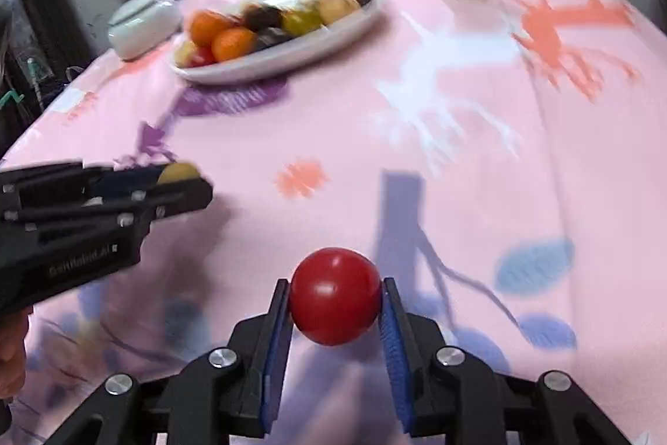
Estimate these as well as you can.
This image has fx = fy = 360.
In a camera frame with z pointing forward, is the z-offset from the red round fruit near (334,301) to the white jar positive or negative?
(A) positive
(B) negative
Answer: A
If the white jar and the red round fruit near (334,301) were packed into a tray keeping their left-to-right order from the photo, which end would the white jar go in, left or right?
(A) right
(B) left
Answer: B
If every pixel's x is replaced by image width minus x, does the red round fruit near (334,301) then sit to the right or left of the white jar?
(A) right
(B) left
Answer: B
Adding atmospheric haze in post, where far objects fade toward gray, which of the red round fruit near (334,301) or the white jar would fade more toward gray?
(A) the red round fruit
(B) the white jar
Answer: B
